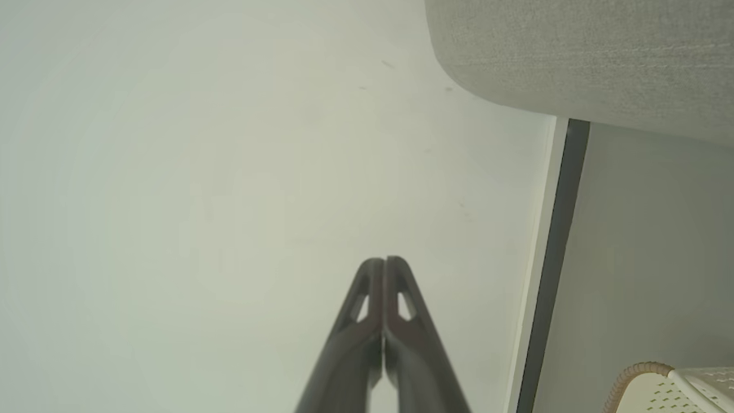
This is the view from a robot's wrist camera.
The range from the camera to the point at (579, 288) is 0.621 m.
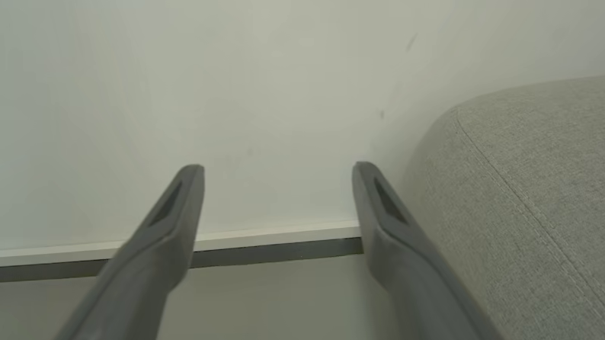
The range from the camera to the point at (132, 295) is 0.070 m.
